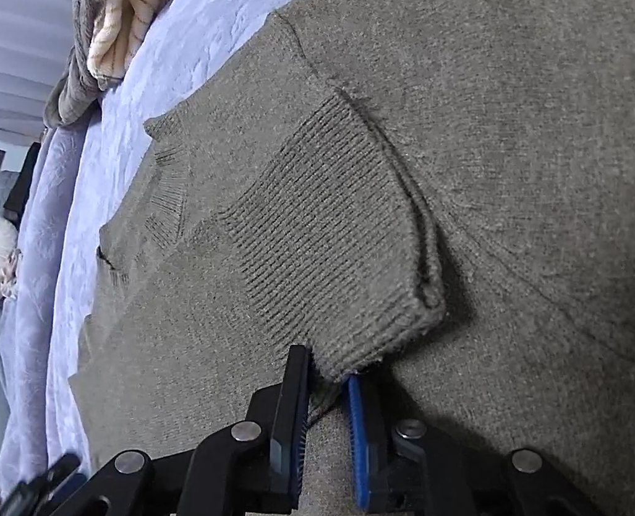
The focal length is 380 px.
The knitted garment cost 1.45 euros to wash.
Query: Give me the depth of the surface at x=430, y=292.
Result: Around 3.3 in
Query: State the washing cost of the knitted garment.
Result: 1.45 euros
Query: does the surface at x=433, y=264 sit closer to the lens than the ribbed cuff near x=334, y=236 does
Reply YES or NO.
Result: YES
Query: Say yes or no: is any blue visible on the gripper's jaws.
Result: Yes
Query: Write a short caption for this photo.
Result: Robot gripper at a folded sweater sleeve
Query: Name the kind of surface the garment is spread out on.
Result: Pale lavender plush fabric
